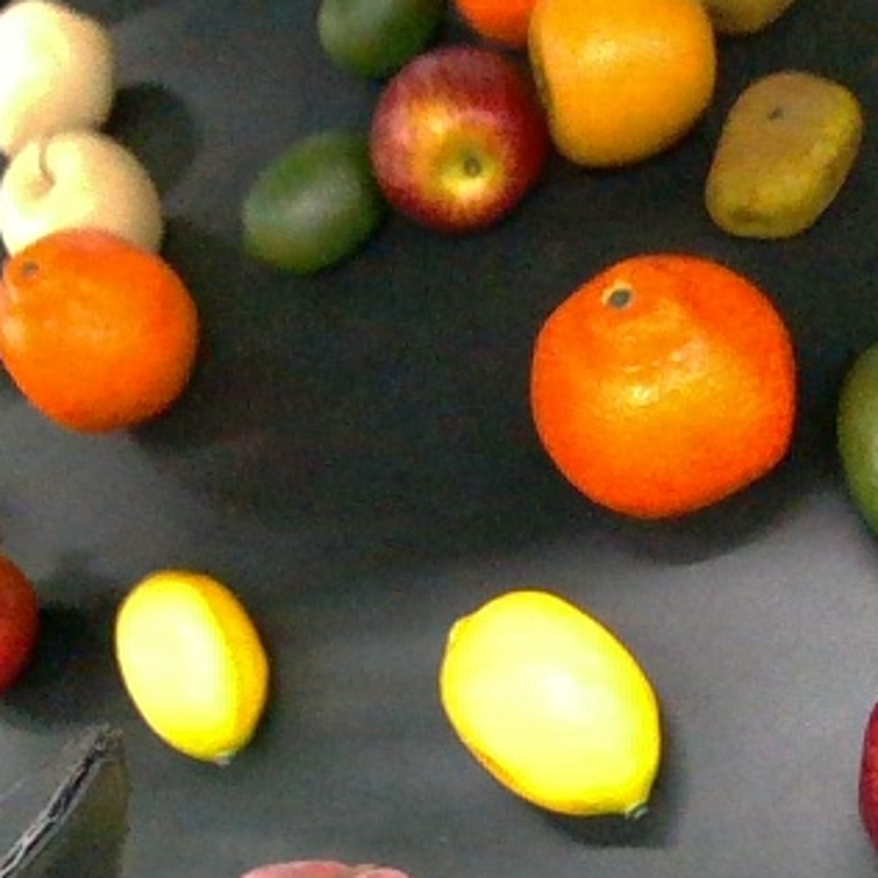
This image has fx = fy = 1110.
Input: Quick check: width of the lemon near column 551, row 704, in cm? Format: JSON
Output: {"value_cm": 6}
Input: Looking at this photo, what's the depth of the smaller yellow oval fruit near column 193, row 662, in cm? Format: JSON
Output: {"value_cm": 44}
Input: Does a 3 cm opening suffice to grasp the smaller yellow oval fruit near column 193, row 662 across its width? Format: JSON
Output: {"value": false}
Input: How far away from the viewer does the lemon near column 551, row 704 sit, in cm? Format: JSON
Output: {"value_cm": 37}
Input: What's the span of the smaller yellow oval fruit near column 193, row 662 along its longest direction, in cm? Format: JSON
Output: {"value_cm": 8}
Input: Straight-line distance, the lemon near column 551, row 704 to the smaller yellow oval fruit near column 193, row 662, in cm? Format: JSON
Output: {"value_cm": 16}
